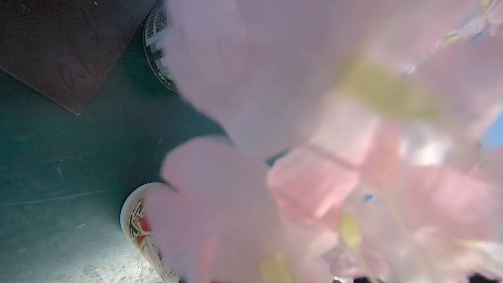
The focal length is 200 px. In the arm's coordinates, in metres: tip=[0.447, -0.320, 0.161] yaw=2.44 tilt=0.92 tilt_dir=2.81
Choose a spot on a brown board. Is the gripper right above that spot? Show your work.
Brown board: at (43, 41)
Spot straight below the gripper: (140, 217)
Error right in the image ≈ -0.040 m
Error up in the image ≈ 0.122 m
Image right, in the arm's axes = (cos(yaw), sin(yaw)) = (cos(2.44), sin(2.44)) = (-0.764, 0.645)
Image up, in the arm's axes = (-sin(yaw), cos(yaw)) = (-0.645, -0.764)
Move = error right × image right + error up × image up = -0.040 × (-0.764, 0.645) + 0.122 × (-0.645, -0.764) = (-0.048, -0.119) m
New position = tip + move = (0.447, -0.320) + (-0.048, -0.119) = (0.399, -0.439) m
Length of the move = √((-0.048)² + (-0.119)²) = 0.128 m
Lined up (within 0.02 m)? 0.128 ≥ 0.02, so no
